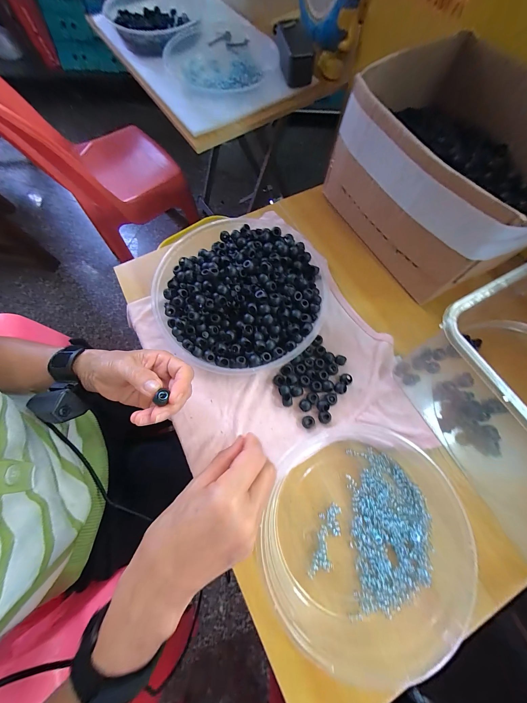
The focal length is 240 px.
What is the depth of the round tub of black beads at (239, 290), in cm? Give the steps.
Endpoints: (150, 296), (323, 296)
Physical size ~ 23.9 cm
Size in pixels = 323 - 150 = 173 px
Distance from the camera = focal length * physical size / size in pixels = 240 * 23.9 / 173 = 33.2 cm
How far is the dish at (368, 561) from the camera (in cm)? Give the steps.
Endpoints: (368, 425), (368, 689)
Physical size ~ 27.2 cm
Size in pixels = 689 - 425 = 264 px
Distance from the camera = focal length * physical size / size in pixels = 240 * 27.2 / 264 = 24.7 cm
